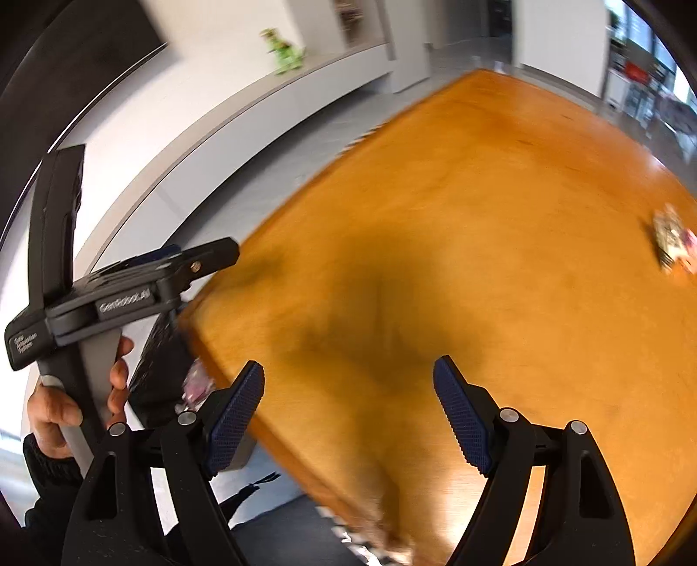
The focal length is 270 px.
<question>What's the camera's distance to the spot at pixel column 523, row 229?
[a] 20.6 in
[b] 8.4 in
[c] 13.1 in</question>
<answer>[b] 8.4 in</answer>
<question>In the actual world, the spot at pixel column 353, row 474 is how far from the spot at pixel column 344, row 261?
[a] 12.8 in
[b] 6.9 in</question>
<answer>[b] 6.9 in</answer>
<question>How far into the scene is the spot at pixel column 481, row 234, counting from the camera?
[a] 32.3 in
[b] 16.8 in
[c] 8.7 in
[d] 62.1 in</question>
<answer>[c] 8.7 in</answer>
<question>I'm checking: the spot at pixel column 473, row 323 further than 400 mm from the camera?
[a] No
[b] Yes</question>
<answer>[a] No</answer>
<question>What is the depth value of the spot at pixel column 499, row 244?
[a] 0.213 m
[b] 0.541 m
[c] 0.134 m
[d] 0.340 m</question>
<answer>[a] 0.213 m</answer>
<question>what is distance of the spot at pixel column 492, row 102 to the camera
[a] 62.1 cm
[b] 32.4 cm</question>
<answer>[b] 32.4 cm</answer>
